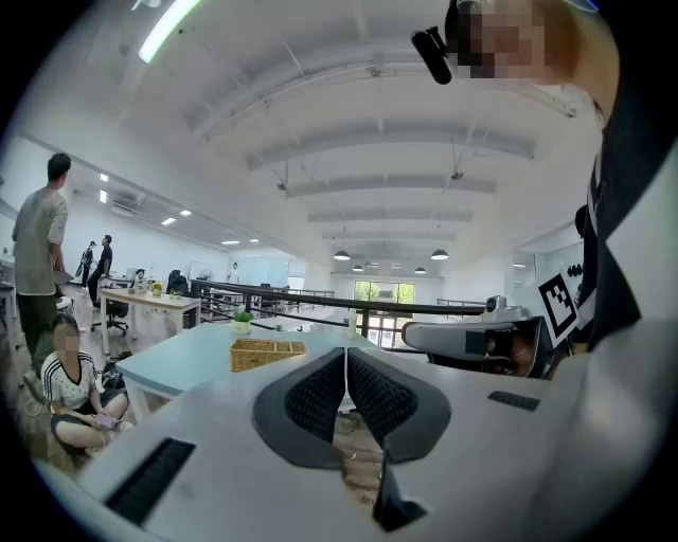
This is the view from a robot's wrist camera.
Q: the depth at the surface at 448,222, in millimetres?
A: 4354 millimetres
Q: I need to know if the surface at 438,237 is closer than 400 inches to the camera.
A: yes
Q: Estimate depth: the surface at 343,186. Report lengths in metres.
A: 3.739 metres
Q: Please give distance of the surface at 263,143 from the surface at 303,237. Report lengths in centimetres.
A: 328.1 centimetres
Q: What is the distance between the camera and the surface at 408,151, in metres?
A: 2.527 metres
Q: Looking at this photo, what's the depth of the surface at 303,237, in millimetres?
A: 5364 millimetres
